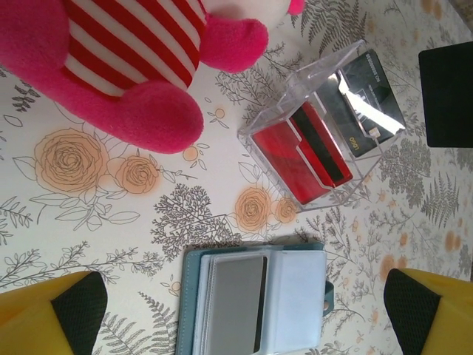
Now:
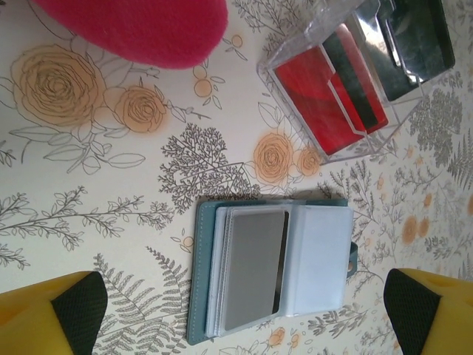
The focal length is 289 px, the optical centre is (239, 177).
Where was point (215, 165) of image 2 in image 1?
[200, 218]
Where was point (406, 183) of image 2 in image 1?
[381, 224]
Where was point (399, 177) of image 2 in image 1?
[373, 220]
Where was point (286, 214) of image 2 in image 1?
[264, 259]
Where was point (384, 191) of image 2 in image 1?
[359, 233]
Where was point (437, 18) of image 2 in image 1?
[387, 93]
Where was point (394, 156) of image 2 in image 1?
[367, 200]
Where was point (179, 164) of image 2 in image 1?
[169, 218]
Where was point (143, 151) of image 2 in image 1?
[138, 209]
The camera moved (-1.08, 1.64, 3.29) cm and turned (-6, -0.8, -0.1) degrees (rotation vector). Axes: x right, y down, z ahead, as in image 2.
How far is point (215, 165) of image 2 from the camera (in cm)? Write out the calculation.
Match in image 1: (200, 218)
Lens distortion: small
Without the rotation = (200, 218) rotated by (6, 0.8, 0.1) degrees = (204, 187)
Shift in y = 187 - 165 = 22 px
Pixels from centre = 187 - 177 = 10 px
Depth = (focal length · move down - pixels from centre · move ahead) / shift = (289 · 1.64 - 10 · 3.29) / 22 = (473.96 - 32.9) / 22 = 441.06 / 22 = 20.0 cm
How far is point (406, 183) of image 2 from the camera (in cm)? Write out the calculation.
Match in image 1: (381, 224)
Lens distortion: small
Without the rotation = (381, 224) rotated by (6, 0.8, 0.1) degrees = (384, 194)
Shift in x = 384 - 406 = -22 px
Pixels from centre = 384 - 239 = 145 px
Depth = (focal length · move right - pixels from centre · move ahead) / shift = (289 · (-1.08) - 145 · 3.29) / (-22) = (-312.12 - 477.05) / (-22) = -789.17 / (-22) = 35.9 cm
